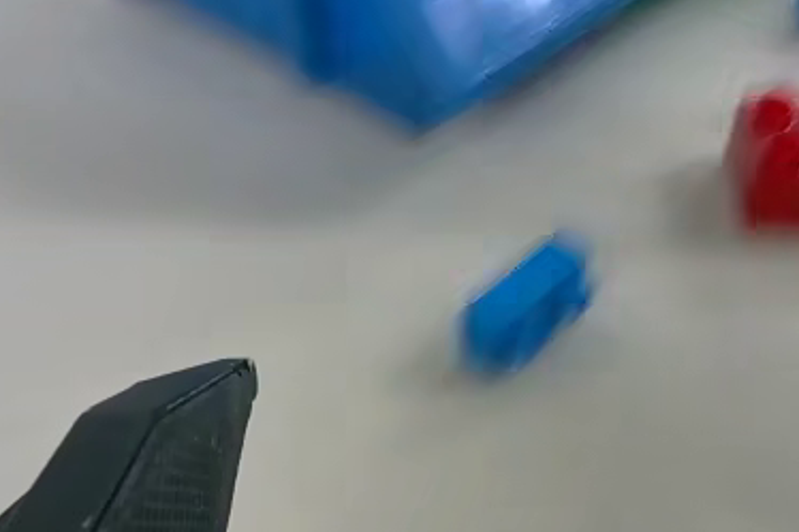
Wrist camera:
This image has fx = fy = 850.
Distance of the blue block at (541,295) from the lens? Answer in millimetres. Approx. 175 millimeters
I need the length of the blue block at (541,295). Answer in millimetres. Approx. 34 millimeters
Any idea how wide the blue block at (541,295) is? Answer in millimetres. Approx. 18 millimeters
